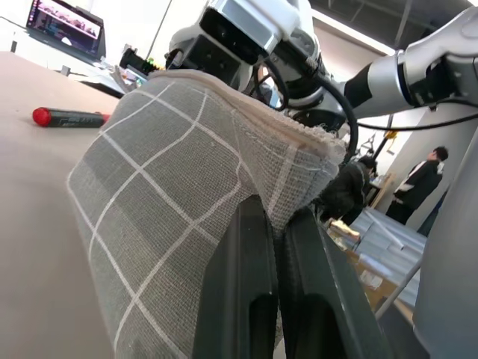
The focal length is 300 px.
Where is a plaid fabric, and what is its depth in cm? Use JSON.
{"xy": [187, 146], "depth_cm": 12.9}
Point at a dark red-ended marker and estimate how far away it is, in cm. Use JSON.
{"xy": [47, 117], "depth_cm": 29.9}
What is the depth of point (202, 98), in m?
0.138
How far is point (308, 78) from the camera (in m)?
0.189
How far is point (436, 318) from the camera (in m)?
0.214
